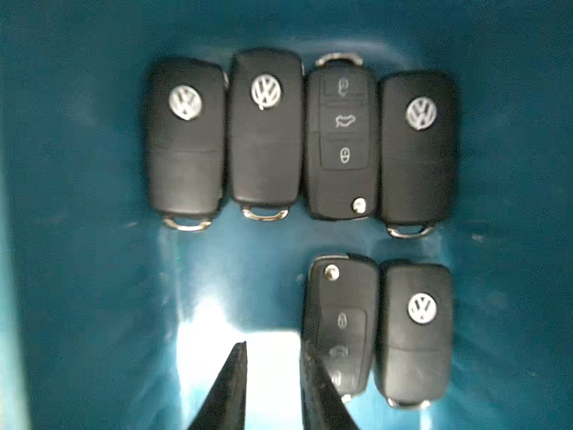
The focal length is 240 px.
Compared with the jaws, is the buttoned key at 347,309 on the left or the right?
Right.

Looking down the gripper's axis, how far ahead of the tips is the buttoned key at 347,309? Give it in mm. No need to be exact.
8 mm.

